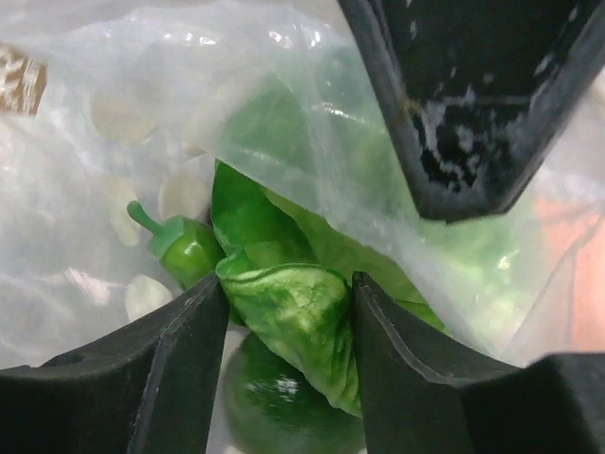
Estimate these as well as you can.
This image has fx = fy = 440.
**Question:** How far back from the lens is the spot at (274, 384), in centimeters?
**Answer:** About 14.7 cm

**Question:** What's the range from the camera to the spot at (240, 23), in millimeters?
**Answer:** About 257 mm

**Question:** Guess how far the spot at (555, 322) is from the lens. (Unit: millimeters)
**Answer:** About 311 mm

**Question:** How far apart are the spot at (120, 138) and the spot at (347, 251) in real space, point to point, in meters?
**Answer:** About 0.159 m

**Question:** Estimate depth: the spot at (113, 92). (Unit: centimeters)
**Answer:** About 24.1 cm

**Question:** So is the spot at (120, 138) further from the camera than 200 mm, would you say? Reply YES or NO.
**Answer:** YES

